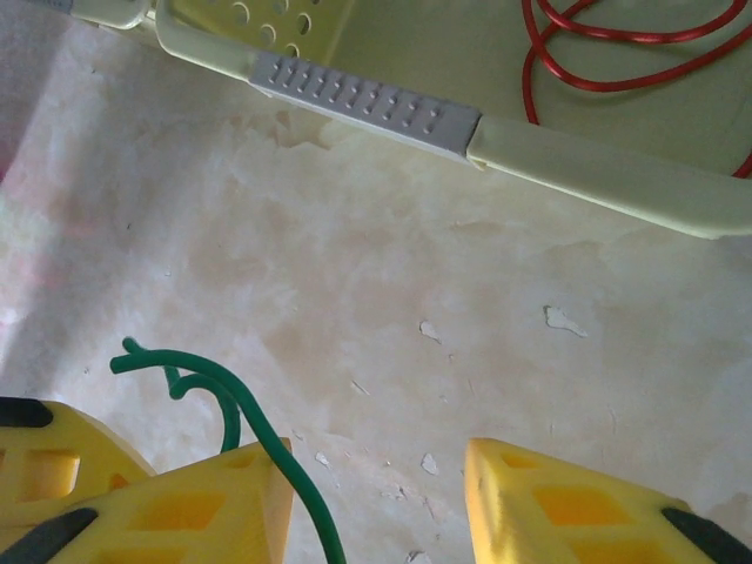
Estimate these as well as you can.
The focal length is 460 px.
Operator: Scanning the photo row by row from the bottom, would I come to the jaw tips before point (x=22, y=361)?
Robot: Yes.
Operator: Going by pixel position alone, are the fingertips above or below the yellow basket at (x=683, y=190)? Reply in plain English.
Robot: The fingertips appear below the yellow basket at (x=683, y=190) in the image.
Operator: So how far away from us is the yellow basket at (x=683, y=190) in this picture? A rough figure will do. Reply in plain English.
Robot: I'd say 83 mm.
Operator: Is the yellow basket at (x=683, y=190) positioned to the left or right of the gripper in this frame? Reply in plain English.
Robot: Right.
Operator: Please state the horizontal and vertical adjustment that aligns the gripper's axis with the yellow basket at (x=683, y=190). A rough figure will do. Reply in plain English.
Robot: You'd move 55 mm right and 52 mm up.
